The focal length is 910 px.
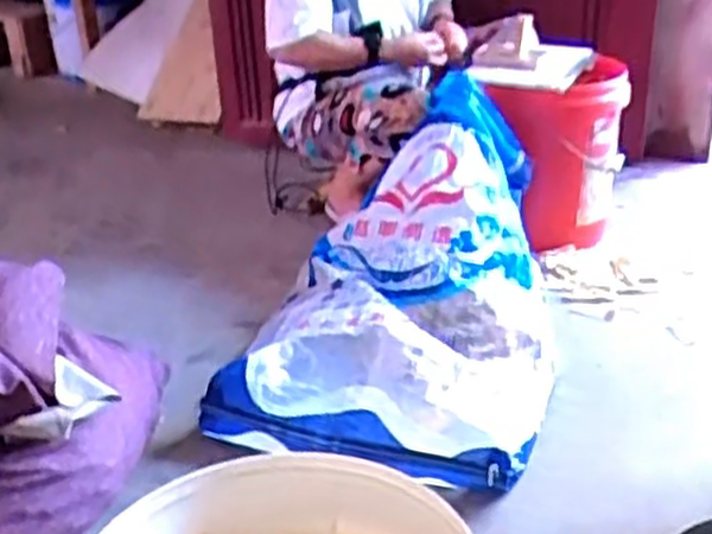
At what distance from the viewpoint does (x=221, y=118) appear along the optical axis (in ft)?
8.928

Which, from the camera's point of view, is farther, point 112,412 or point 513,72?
point 513,72

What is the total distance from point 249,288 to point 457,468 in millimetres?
750

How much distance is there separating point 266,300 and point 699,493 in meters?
0.897

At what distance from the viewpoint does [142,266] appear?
1.945m

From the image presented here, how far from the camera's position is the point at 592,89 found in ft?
6.322

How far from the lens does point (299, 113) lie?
1.966 meters

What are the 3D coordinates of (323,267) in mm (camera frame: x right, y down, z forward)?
(-56, 1, 1603)

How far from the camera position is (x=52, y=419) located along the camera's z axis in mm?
1099

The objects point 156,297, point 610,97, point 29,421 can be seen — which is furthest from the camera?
point 610,97

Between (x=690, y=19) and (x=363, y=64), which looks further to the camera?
(x=690, y=19)

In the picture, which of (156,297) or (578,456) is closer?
(578,456)

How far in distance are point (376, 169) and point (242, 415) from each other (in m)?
0.726

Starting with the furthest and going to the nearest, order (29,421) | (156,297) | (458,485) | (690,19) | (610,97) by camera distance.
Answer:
1. (690,19)
2. (610,97)
3. (156,297)
4. (458,485)
5. (29,421)

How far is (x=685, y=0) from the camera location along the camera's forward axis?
8.160ft

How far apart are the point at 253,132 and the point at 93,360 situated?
147.8 cm

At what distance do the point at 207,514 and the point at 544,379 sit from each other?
2.552 ft

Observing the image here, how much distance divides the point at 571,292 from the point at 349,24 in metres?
0.714

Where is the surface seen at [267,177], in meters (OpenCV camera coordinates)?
(-0.215, -0.219, 2.264)

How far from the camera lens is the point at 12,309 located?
45.65 inches

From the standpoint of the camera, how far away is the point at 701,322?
5.459ft

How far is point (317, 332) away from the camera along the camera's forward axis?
136.6 centimetres

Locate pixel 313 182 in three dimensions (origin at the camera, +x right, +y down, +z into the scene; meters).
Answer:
(-0.104, -0.212, 2.307)
